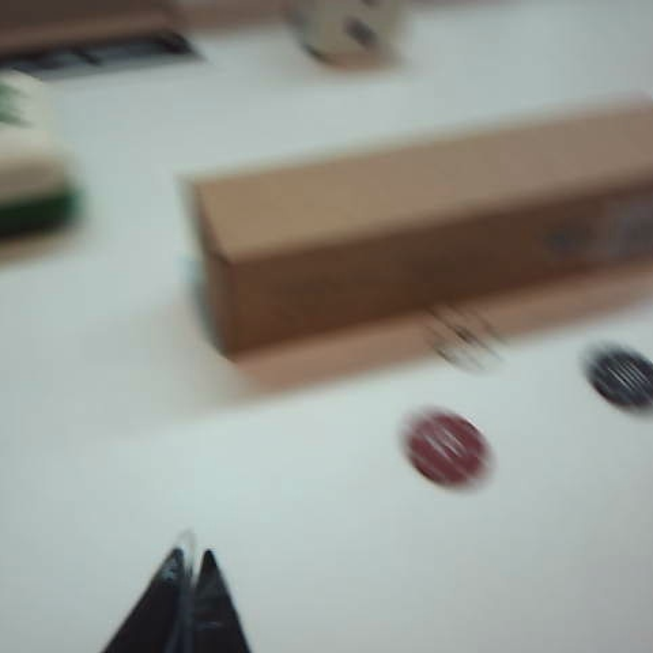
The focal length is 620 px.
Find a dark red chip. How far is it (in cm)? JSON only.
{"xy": [448, 449], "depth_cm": 29.3}
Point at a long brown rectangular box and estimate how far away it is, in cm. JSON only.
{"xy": [442, 216], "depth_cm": 29.9}
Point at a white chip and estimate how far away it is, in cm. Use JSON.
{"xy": [464, 339], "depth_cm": 33.7}
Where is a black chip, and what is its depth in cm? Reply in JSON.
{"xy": [623, 376], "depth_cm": 32.1}
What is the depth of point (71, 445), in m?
0.296
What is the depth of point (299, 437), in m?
0.299
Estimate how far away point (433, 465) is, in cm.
28.8
